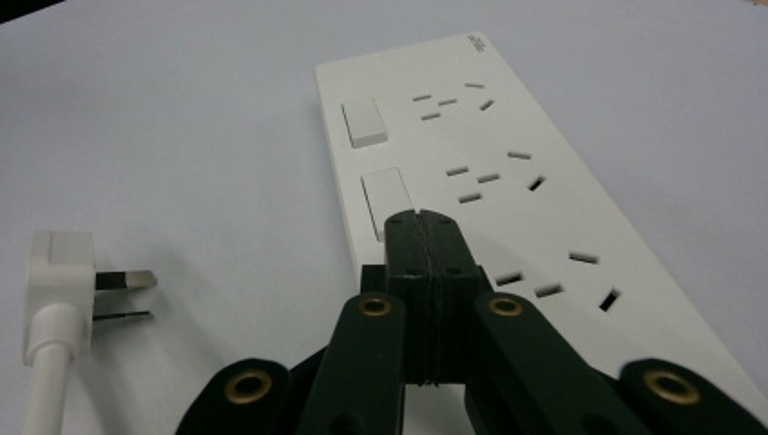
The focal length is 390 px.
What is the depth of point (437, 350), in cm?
8.0
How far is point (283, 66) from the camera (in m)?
0.233
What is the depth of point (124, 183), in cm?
18.6
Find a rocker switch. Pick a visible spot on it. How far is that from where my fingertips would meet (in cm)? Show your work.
Where the fingertips would meet: at (414, 247), depth ~ 11.2 cm
Rocker switch: at (386, 202), depth ~ 13.2 cm
Ahead = object depth - fingertip depth = 13.2 - 11.2 = 2.0 cm
Right of the fingertips ~ -0.8 cm
Down from the fingertips ~ -1.4 cm
Total distance = sqrt(ahead**2 + right**2 + down**2) = sqrt(2.0**2 + (-0.8)**2 + (-1.4)**2) = 2.6 cm
